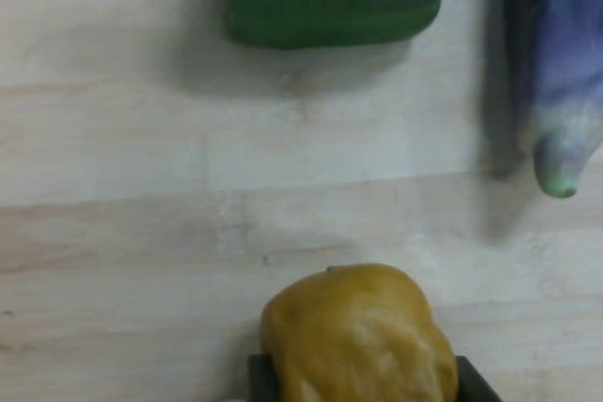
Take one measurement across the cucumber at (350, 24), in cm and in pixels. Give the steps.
Actual size ≈ 7.6 cm
Endpoints: (227, 24), (429, 24)
Size in pixels = 429 − 227 = 202 px
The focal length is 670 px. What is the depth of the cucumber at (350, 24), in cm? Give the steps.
Distance = focal length × actual size / size in pixels = 670 × 7.6 / 202 = 25.2 cm
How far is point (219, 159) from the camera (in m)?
0.256
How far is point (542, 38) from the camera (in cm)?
23.6
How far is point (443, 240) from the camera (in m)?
0.251
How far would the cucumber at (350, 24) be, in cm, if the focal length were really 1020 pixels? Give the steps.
Distance = focal length × actual size / size in pixels = 1020 × 7.6 / 202 = 38.4 cm
